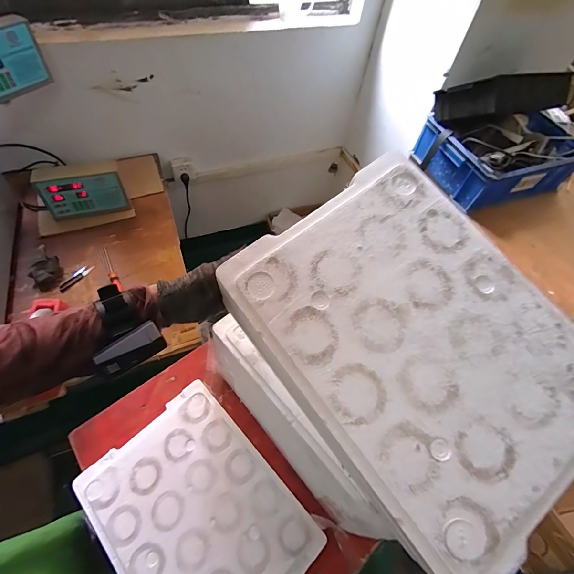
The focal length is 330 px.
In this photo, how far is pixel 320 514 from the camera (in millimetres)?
640

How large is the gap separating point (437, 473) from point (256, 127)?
1.289 m

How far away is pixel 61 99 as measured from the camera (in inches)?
35.90

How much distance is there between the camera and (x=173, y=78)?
1.004 meters

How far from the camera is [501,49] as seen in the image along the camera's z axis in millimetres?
869

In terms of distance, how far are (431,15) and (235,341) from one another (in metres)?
1.269

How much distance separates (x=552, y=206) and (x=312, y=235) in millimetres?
1043

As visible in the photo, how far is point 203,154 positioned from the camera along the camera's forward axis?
128.3cm

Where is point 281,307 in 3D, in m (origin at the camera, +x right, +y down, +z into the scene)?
(-0.006, 0.021, 0.355)

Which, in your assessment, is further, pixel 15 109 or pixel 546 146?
pixel 546 146

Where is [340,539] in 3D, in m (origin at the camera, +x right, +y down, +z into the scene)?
(0.095, 0.450, 0.637)

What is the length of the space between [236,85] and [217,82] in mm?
75

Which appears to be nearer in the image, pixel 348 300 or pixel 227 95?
pixel 348 300

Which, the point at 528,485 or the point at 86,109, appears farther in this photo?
the point at 86,109

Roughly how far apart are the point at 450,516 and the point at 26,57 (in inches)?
47.24

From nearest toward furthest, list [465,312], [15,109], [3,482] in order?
[465,312] < [15,109] < [3,482]

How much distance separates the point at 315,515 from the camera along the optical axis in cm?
64.2

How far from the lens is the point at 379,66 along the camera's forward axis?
1.216 metres

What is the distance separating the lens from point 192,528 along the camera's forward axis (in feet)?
1.981

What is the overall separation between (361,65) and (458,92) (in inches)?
19.77

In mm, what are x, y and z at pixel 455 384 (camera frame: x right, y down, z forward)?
(170, 97, 353)

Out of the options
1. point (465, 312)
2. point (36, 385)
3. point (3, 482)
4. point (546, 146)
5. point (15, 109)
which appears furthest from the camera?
point (3, 482)

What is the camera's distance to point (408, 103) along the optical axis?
1314 mm
